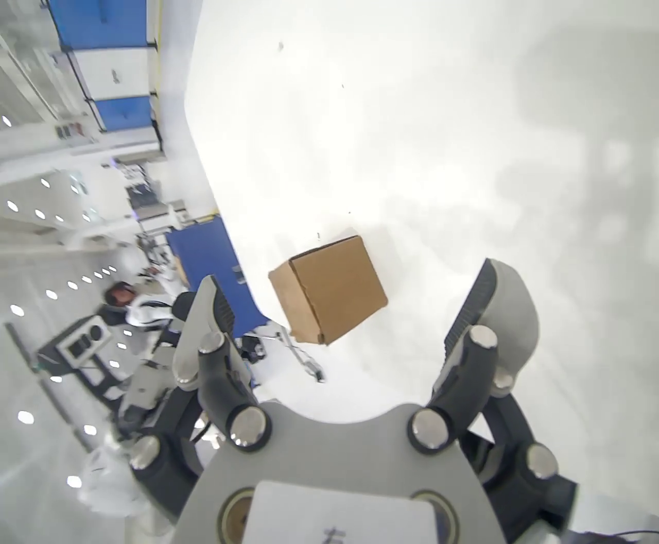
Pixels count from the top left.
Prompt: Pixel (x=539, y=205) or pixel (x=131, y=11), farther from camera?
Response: Pixel (x=131, y=11)

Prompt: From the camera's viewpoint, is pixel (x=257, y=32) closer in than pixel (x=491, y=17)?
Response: No

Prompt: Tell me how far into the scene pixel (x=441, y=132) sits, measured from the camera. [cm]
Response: 16.2 cm

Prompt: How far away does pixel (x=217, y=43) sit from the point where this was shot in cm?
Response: 35.1 cm

